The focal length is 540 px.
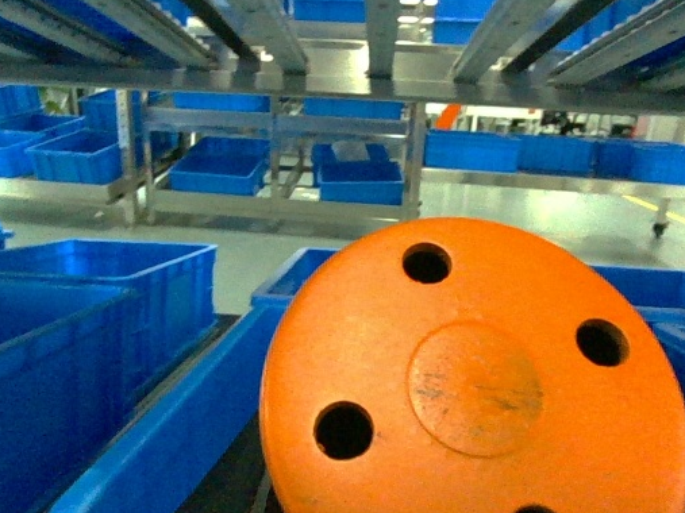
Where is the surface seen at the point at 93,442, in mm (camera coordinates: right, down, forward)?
(-263, 198, 568)

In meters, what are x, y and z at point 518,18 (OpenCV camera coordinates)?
(0.180, -0.244, 0.563)

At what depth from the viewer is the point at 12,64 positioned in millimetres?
948

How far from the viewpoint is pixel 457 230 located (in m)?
0.072

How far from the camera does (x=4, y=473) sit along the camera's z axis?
42.5 cm

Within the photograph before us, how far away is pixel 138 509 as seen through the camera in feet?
0.908

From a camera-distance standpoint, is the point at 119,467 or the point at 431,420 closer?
the point at 431,420

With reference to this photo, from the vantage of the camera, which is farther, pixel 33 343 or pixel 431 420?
pixel 33 343

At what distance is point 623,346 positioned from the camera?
6.8 centimetres

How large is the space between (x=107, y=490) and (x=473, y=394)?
0.768ft

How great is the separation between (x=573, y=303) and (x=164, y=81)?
97.2cm

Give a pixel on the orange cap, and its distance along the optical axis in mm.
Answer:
(474, 411), 66 mm

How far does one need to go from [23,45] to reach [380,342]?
1.005m

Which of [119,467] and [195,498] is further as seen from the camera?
[119,467]

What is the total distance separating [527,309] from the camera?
0.225 feet

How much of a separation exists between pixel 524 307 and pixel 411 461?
2.4 centimetres

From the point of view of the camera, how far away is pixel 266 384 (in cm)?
7.1

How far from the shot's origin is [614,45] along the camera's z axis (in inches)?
24.98
